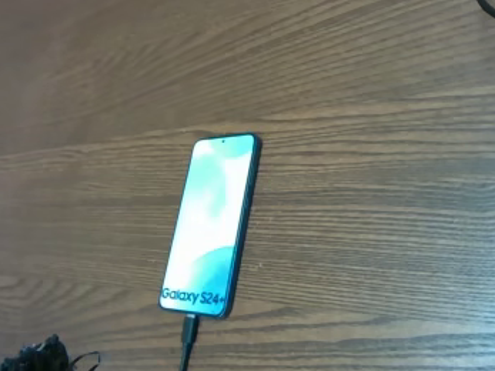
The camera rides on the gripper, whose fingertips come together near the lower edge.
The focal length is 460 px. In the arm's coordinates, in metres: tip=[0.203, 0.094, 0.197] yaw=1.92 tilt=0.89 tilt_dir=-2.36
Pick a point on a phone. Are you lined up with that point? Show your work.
Phone: at (210, 229)
Going straight down, the gripper lands at: (477, 370)
Error right in the picture ≈ -0.207 m
Error up in the picture ≈ 0.113 m
Picture right, in the arm's axes = (cos(yaw), sin(yaw)) = (cos(1.92), sin(1.92)) = (-0.342, 0.940)
Picture up, in the arm's axes = (-sin(yaw), cos(yaw)) = (-0.940, -0.342)
Move = error right · picture right + error up · picture up = -0.207 · (-0.342, 0.940) + 0.113 · (-0.940, -0.342) = (-0.035, -0.233) m
Target = tip + move = (0.203, 0.094) + (-0.035, -0.233) = (0.168, -0.139) m
Length of the move = √((-0.035)² + (-0.233)²) = 0.236 m
Lined up (within 0.02 m)? 0.236 ≥ 0.02, so no
